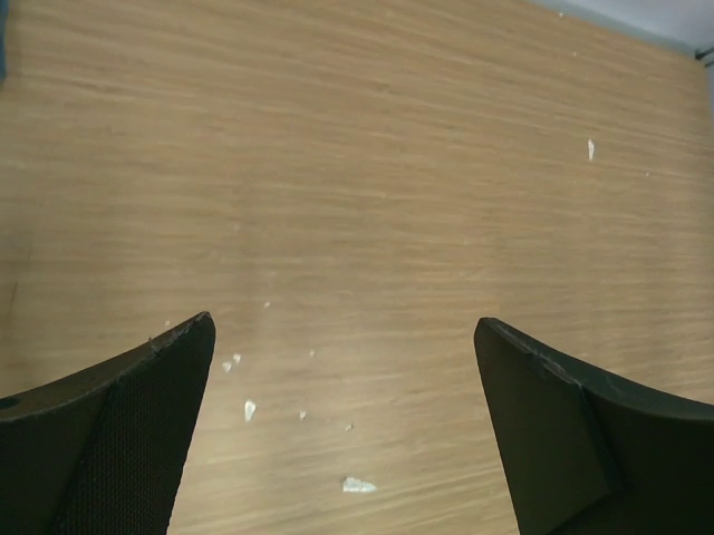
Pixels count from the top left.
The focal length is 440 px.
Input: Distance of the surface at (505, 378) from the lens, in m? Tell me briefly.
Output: 0.121 m, roughly.
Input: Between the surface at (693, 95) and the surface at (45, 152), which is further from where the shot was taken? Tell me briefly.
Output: Looks like the surface at (693, 95).
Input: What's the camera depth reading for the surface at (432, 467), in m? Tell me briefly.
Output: 0.429 m or so.
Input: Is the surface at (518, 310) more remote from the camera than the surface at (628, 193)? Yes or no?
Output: no
